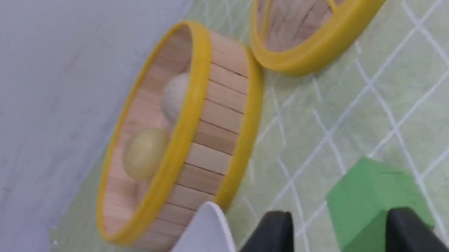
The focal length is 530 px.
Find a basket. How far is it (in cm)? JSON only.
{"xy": [210, 177], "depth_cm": 37.5}
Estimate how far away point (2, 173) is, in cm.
73.4
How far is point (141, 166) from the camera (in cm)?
42.4
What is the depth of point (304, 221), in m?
0.314
